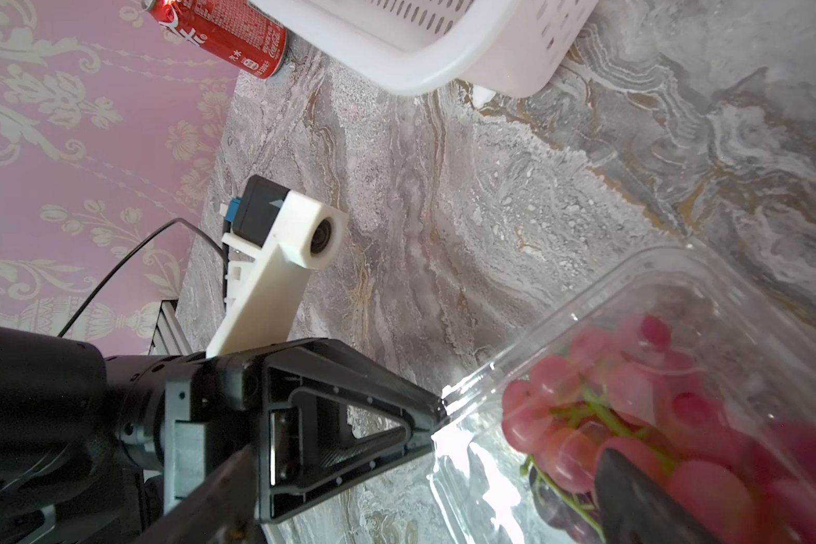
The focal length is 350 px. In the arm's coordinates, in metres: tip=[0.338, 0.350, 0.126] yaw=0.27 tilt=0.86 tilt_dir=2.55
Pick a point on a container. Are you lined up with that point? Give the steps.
Container: at (716, 365)
Spot straight below the gripper: (552, 403)
Gap right in the picture ≈ 0.068 m
Gap up in the picture ≈ 0.023 m
Picture right, in the arm's axes = (cos(yaw), sin(yaw)) = (cos(0.27), sin(0.27)) = (0.964, 0.267)
Picture up, in the arm's axes = (-sin(yaw), cos(yaw)) = (-0.267, 0.964)
Move = gap right · picture right + gap up · picture up = 0.068 · (0.964, 0.267) + 0.023 · (-0.267, 0.964) = (0.059, 0.040) m
New position = tip + move = (0.338, 0.350) + (0.059, 0.040) = (0.397, 0.390) m
Distance to move = √(0.059² + 0.040²) = 0.071 m
Lined up (within 0.02 m)? 0.071 ≥ 0.02, so no
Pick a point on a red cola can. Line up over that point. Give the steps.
Red cola can: at (192, 3)
Spot straight below the gripper: (552, 403)
Gap right in the picture ≈ -0.261 m
Gap up in the picture ≈ 0.295 m
Picture right, in the arm's axes = (cos(yaw), sin(yaw)) = (cos(0.27), sin(0.27)) = (0.964, 0.267)
Picture up, in the arm's axes = (-sin(yaw), cos(yaw)) = (-0.267, 0.964)
Move = gap right · picture right + gap up · picture up = -0.261 · (0.964, 0.267) + 0.295 · (-0.267, 0.964) = (-0.330, 0.215) m
New position = tip + move = (0.338, 0.350) + (-0.330, 0.215) = (0.008, 0.565) m
Distance to move = √((-0.330)² + 0.215²) = 0.394 m
Lined up to begin with (within 0.02 m)? 0.394 ≥ 0.02, so no
